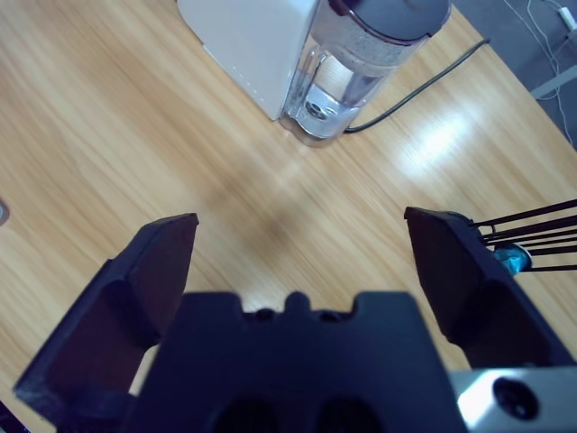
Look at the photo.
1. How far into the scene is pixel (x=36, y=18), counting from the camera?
It's 0.280 metres away.
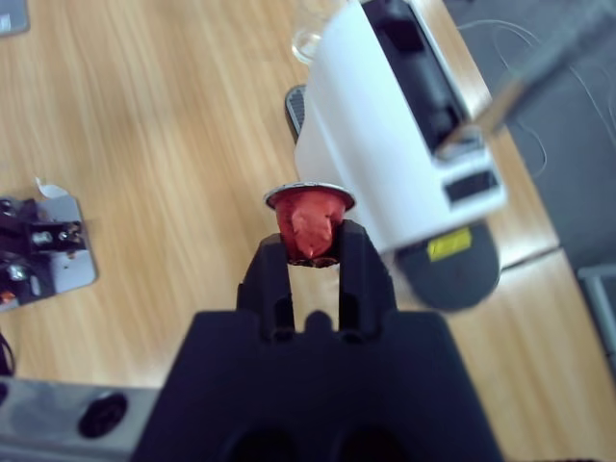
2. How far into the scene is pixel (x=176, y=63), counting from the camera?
It's 0.404 metres away.
